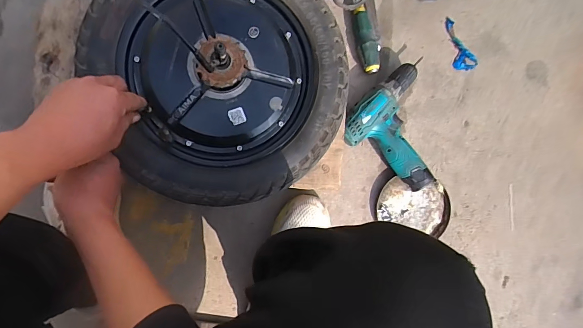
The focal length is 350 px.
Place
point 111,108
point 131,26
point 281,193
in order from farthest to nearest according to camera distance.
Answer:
point 281,193 > point 131,26 > point 111,108

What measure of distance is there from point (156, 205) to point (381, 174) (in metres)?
0.409

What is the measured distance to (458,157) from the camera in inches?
26.61

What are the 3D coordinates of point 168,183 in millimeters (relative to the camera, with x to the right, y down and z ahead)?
(-163, 26, 462)

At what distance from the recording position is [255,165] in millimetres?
487

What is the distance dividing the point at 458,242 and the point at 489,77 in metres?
0.323

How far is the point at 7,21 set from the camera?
23.33 inches

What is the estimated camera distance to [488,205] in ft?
2.230

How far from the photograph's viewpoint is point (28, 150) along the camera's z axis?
0.999 ft

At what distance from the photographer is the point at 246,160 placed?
48.6cm

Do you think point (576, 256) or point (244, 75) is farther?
point (576, 256)

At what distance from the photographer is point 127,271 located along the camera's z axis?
33.0cm

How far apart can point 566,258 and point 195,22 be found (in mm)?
799

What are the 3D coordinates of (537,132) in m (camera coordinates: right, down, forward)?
(0.477, -0.061, 0.677)

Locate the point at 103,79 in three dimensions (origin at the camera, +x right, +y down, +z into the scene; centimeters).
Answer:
(-20.6, -9.2, 38.4)

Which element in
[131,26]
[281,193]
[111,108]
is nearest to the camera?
[111,108]

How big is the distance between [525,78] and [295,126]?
1.636 ft

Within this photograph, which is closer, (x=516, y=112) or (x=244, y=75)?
(x=244, y=75)

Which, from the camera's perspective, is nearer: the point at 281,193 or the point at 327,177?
the point at 327,177

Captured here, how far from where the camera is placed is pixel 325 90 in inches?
19.54

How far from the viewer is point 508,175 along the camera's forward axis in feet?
2.225

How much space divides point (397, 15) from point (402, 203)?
0.358 m

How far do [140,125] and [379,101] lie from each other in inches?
15.18
